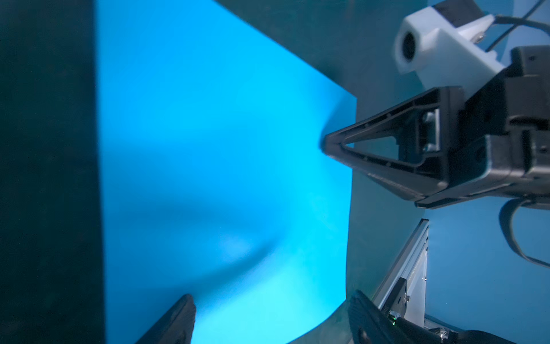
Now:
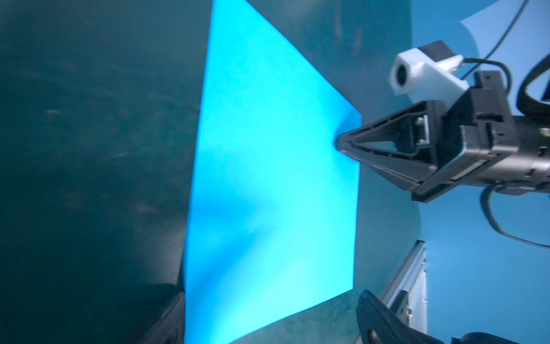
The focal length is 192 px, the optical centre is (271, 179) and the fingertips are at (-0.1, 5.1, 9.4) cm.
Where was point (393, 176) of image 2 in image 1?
[392, 186]
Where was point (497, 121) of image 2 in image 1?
[540, 128]
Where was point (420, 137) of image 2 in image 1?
[428, 140]
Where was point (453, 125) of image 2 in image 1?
[474, 129]
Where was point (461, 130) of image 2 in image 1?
[485, 142]
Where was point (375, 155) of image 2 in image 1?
[370, 163]
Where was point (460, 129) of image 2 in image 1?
[484, 141]
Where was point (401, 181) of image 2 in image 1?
[402, 192]
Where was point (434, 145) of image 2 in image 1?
[447, 153]
